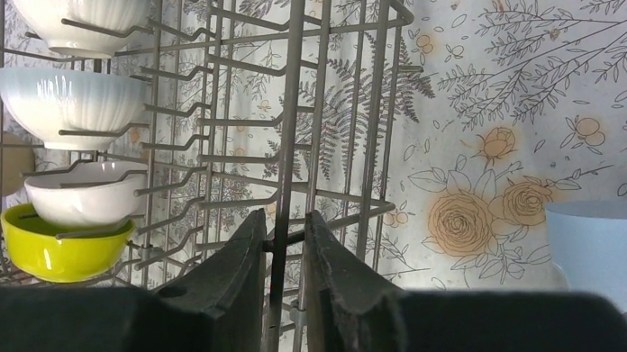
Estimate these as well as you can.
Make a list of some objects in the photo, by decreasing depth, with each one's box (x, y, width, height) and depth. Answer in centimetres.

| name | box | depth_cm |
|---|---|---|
| white bowl | [25, 161, 122, 67] | 32.2 |
| yellow-green bowl | [0, 203, 134, 80] | 30.9 |

